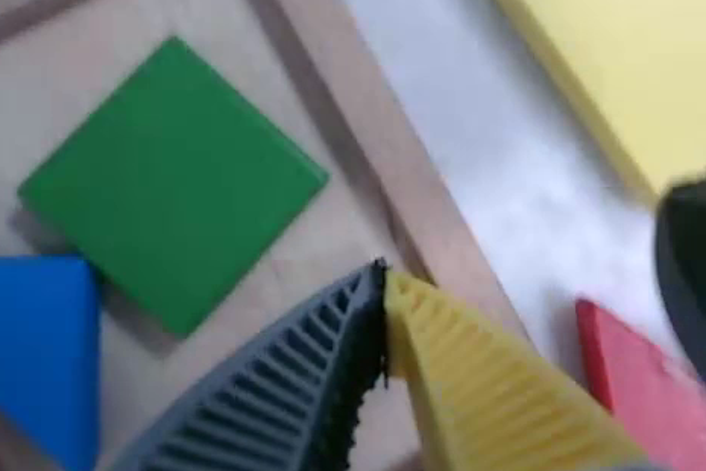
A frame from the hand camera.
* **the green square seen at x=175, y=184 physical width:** 4 cm
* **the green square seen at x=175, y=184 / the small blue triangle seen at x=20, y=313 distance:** 3 cm
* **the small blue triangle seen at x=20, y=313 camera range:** 11 cm
